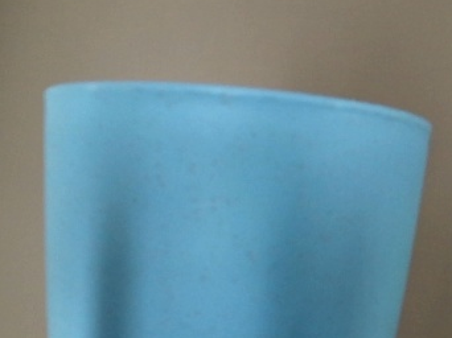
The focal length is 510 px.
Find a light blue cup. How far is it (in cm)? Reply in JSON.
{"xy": [231, 226], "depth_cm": 10.7}
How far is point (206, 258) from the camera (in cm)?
11.3
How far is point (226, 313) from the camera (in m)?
0.114
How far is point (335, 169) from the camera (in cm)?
10.5
